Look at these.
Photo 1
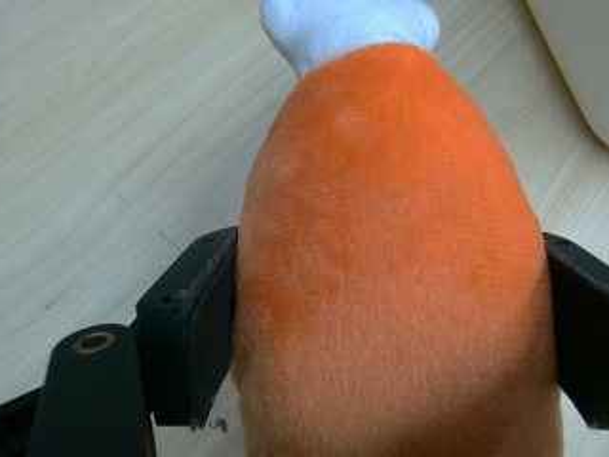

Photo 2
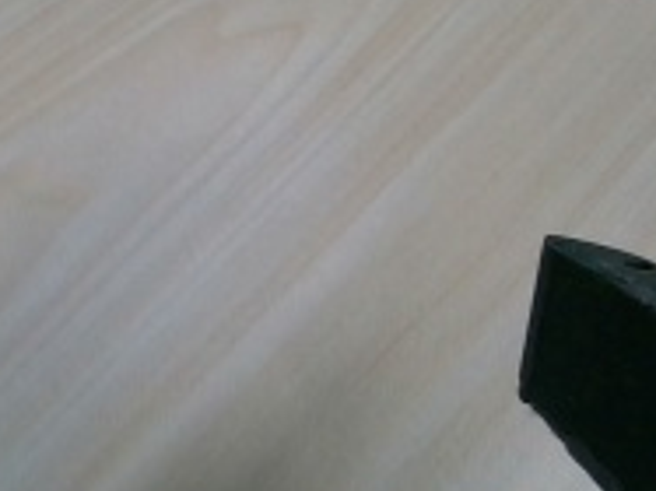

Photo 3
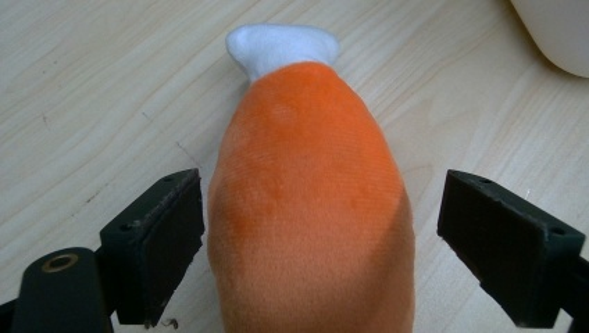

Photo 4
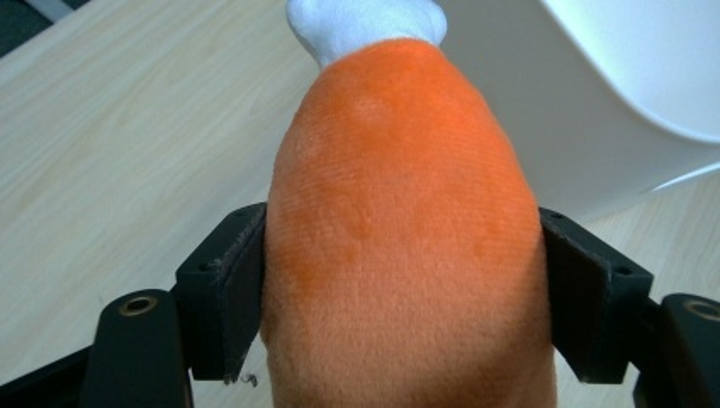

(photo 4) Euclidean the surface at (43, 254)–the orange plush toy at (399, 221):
27 cm.
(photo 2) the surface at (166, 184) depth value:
18 cm.
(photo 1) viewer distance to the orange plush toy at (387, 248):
7 cm.
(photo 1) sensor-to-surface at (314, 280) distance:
7 cm.
